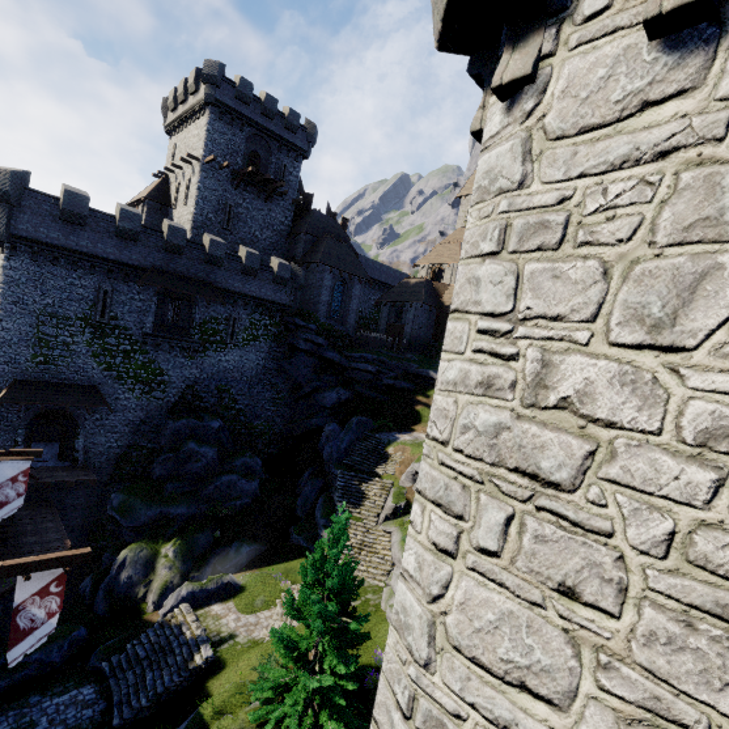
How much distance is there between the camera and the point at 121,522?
2615 centimetres

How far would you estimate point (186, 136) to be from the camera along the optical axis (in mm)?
39910

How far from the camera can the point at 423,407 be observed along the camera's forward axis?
127ft

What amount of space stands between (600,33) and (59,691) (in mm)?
26252

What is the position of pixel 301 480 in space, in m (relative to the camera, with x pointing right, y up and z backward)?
(-5.16, -9.61, -33.99)

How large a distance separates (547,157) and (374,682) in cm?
1829

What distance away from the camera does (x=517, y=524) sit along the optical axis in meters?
2.75

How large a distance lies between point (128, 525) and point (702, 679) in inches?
1201

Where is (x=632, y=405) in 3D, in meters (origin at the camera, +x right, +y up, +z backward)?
(1.52, -0.23, -2.38)

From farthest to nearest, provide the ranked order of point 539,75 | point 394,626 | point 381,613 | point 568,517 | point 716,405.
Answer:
1. point 381,613
2. point 394,626
3. point 539,75
4. point 568,517
5. point 716,405

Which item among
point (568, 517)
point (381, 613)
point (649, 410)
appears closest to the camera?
point (649, 410)

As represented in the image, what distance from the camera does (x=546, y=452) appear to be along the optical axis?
2.68 m

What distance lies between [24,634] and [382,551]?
1737 cm

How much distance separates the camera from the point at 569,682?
2.41 metres

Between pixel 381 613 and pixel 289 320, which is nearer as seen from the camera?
pixel 381 613

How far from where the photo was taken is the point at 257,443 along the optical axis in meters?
36.4

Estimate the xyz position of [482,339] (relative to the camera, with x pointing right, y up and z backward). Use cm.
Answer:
(87, 18, -311)

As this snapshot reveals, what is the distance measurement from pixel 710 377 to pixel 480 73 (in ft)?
10.6

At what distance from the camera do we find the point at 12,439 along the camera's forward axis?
25.7 meters

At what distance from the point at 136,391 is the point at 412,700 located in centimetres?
3194

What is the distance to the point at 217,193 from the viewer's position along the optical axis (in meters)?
38.0

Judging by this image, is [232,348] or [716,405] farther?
[232,348]
